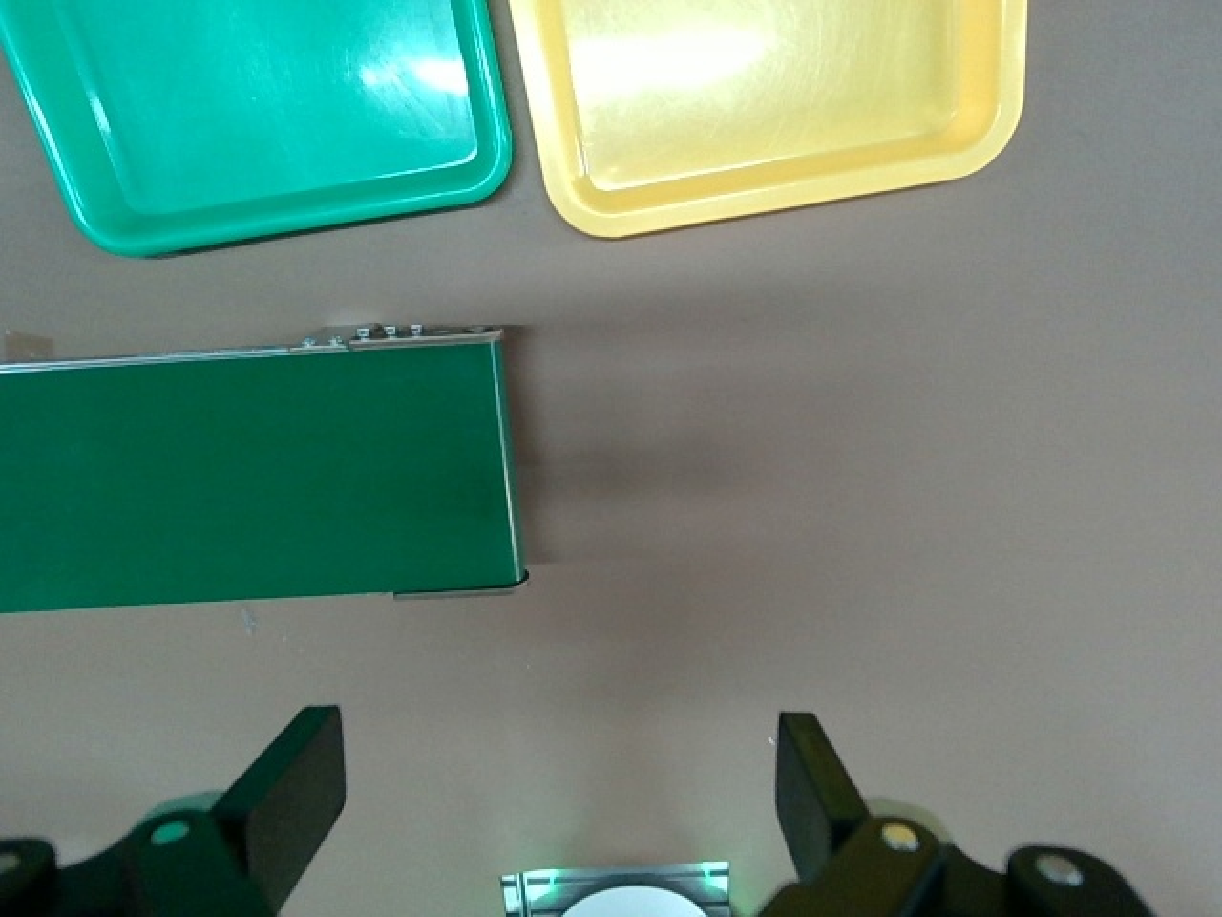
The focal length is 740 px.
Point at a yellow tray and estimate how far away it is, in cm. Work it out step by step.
Location: (680, 113)
Edge pixels: (533, 118), (1016, 118)
Apparent span = 1016 - 533 = 483 px
Real span ~ 26.4 cm
Distance from the camera = focal length * real span / apparent span = 740 * 26.4 / 483 = 40.4 cm
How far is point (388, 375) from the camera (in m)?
0.404
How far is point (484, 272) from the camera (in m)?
0.453
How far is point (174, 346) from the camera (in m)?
0.465
